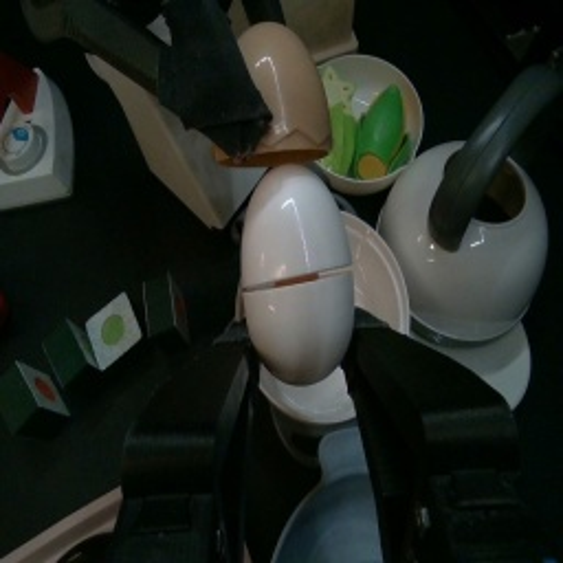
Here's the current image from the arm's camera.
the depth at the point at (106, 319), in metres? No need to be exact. 0.27
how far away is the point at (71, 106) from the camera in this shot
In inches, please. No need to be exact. 16
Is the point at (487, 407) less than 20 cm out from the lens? Yep.
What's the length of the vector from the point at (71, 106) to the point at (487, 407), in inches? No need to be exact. 18
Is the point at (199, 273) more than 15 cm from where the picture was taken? Yep.
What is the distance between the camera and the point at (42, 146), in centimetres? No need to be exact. 33
